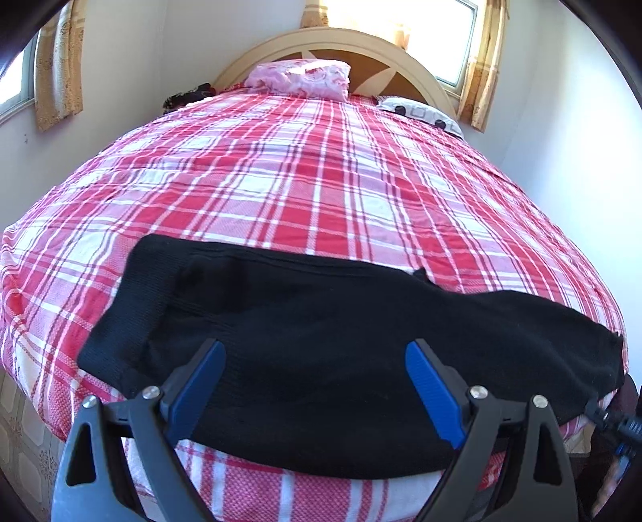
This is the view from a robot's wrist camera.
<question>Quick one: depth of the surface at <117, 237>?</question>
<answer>0.200m.</answer>
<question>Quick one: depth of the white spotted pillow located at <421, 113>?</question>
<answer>1.166m.</answer>
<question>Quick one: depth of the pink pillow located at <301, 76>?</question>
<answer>0.967m.</answer>
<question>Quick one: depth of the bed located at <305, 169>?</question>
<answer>0.358m.</answer>
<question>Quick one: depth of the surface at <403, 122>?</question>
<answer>0.964m.</answer>
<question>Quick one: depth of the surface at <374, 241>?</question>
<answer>0.265m.</answer>
